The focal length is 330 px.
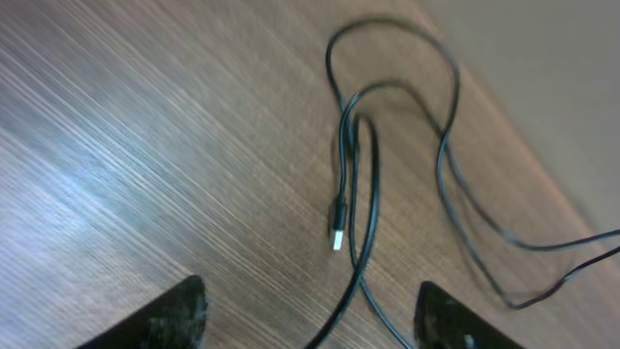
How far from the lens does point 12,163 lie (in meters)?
0.160

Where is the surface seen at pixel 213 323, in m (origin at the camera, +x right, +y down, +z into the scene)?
(-0.053, 0.082, 0.181)

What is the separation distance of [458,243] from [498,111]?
131mm

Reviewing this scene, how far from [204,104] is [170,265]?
0.307 feet

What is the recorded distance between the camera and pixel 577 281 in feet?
0.996

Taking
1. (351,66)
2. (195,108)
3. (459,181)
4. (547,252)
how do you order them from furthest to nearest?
1. (547,252)
2. (459,181)
3. (351,66)
4. (195,108)

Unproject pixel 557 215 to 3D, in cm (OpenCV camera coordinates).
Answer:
(23.4, 3.9, 30.7)

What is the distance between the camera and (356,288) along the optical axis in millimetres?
215

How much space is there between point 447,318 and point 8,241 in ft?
0.620

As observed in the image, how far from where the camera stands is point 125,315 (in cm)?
16.7

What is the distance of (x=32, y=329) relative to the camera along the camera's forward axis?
0.500 feet

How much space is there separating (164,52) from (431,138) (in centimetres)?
19.9

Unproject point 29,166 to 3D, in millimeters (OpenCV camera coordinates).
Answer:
(-136, -4, 162)

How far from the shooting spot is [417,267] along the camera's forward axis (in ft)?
0.782

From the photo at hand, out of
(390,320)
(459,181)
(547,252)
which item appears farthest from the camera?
(547,252)

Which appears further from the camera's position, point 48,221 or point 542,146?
point 542,146

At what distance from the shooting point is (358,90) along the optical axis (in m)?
0.244

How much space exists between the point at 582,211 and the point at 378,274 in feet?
0.793

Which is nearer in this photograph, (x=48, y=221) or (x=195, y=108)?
(x=48, y=221)

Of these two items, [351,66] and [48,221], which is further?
[351,66]

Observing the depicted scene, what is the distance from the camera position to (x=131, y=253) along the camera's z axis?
0.565ft

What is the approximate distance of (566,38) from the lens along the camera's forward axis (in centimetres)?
22.9

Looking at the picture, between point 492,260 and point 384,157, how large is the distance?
0.423 feet
